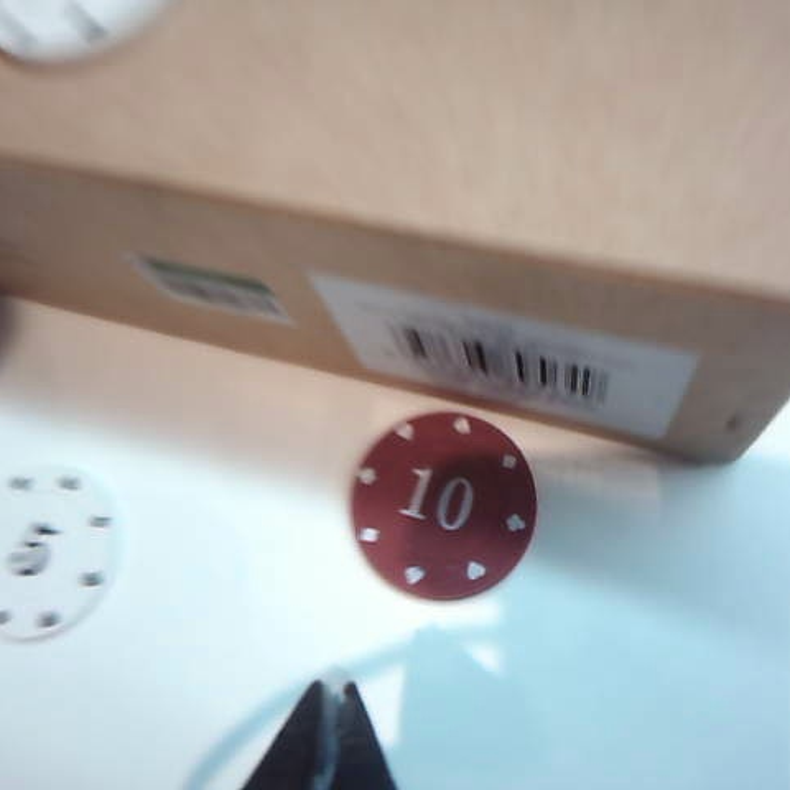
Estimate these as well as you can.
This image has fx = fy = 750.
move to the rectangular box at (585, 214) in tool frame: 1.2 inches to the right, 2.1 inches up, 1.1 inches forward
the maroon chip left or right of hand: right
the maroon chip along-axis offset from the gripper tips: 2.3 inches
